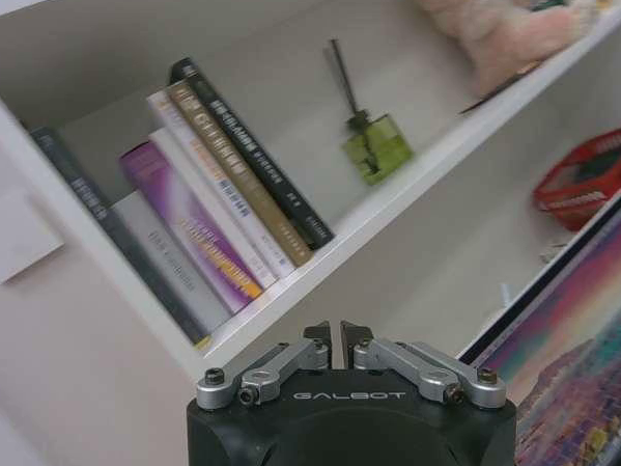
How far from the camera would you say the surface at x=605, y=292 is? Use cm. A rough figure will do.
40 centimetres

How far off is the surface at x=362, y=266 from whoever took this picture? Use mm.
694 millimetres

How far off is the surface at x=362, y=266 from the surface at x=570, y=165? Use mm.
606 millimetres

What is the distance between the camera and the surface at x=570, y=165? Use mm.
932 millimetres

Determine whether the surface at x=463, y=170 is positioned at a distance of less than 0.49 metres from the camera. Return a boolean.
false

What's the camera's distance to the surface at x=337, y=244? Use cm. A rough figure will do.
43 centimetres

